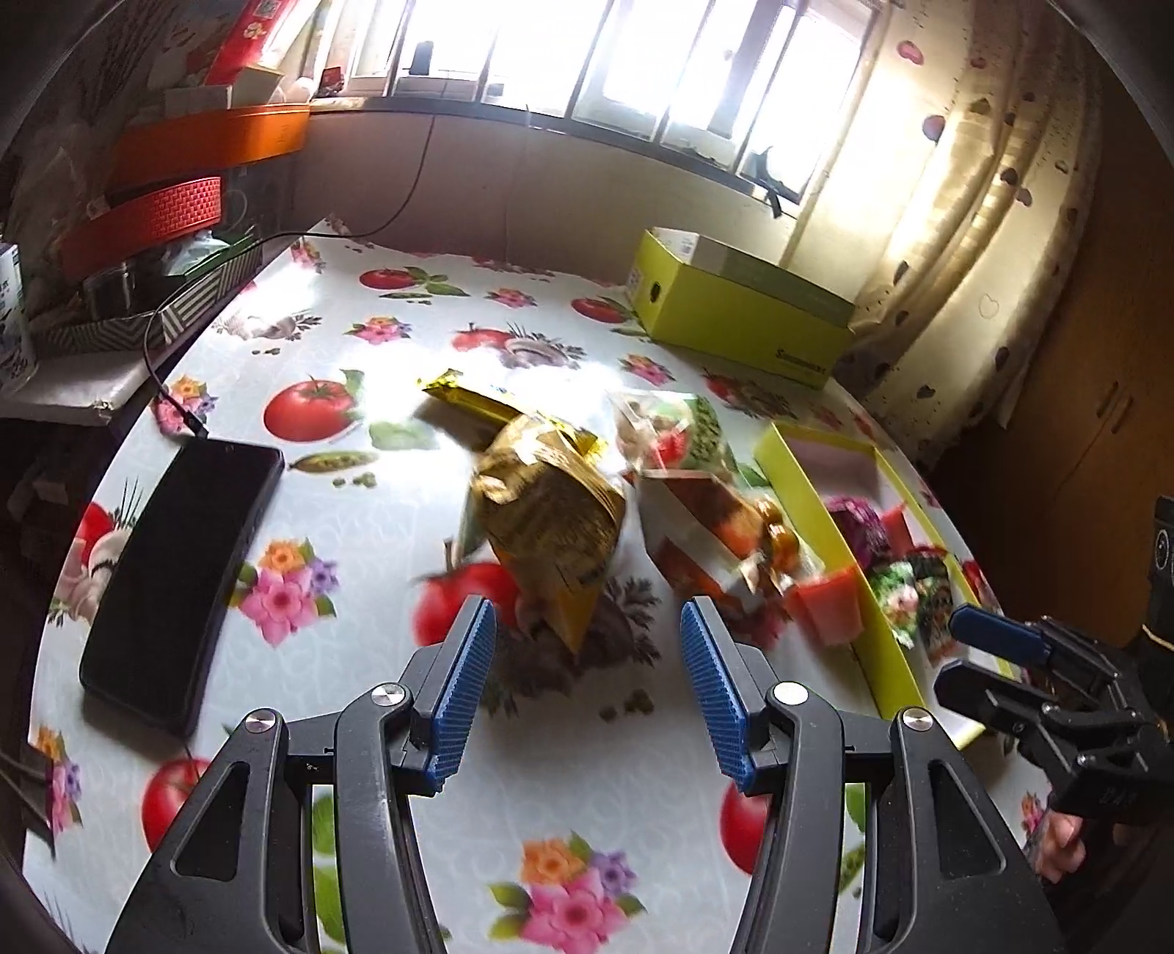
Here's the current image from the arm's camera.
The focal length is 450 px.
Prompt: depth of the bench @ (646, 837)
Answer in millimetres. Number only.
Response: 141

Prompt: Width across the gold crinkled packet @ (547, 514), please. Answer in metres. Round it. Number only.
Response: 0.07

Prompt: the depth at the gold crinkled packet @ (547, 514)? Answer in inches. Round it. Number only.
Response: 7

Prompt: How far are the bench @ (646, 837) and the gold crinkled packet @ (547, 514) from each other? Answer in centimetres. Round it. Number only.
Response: 14

